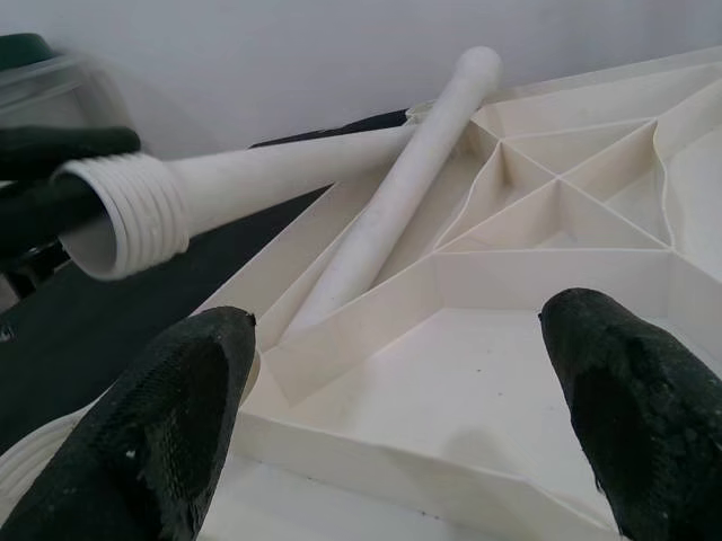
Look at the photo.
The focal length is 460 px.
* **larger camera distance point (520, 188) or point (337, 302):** Point (520, 188).
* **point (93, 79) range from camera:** 0.839 m.
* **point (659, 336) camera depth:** 0.071 m.
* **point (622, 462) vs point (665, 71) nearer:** Point (622, 462).
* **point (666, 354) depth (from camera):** 0.066 m.
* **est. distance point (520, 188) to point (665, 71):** 0.161 m.
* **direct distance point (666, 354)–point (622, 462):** 0.019 m.
